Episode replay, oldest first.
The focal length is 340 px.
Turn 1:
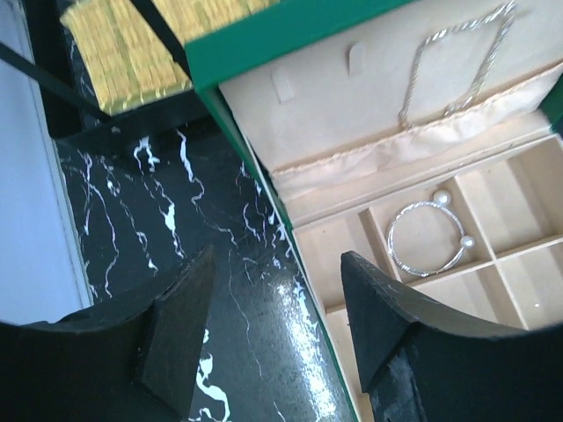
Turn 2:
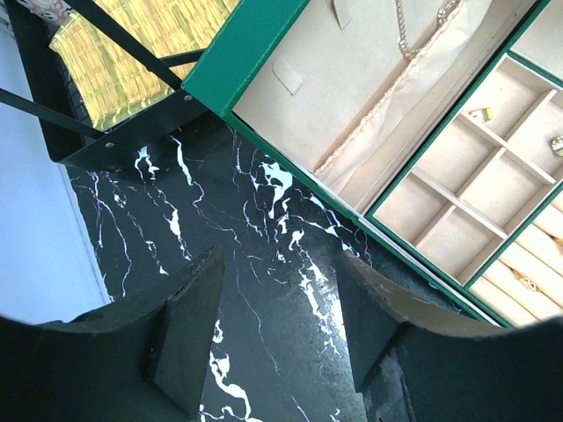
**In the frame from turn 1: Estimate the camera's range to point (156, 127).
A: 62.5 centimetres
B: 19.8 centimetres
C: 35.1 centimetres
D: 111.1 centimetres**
C

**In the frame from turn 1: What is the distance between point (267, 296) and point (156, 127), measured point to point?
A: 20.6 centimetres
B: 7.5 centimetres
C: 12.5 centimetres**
A

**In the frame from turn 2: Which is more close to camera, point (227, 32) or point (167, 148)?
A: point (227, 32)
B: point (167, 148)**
A

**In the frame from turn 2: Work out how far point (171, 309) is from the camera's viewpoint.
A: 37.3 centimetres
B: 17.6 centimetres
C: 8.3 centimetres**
C

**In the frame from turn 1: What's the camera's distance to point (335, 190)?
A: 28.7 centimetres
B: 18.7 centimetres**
A

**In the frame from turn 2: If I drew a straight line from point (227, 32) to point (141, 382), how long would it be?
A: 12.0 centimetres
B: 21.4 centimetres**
A

